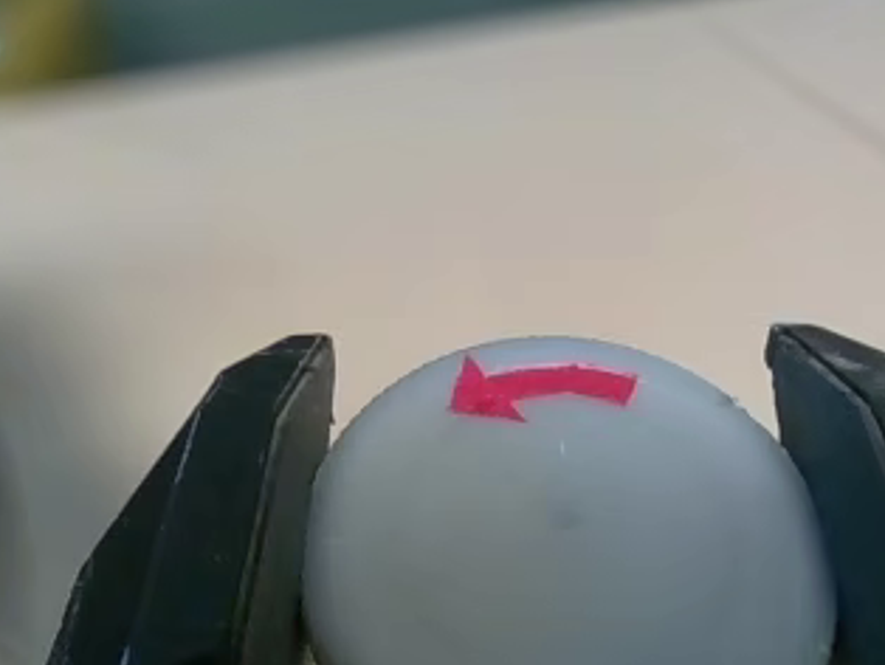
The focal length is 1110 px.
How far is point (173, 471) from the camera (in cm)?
10.1
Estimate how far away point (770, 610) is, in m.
0.102
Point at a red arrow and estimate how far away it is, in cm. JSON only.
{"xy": [483, 395], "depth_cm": 11.9}
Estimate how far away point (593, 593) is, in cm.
10.2
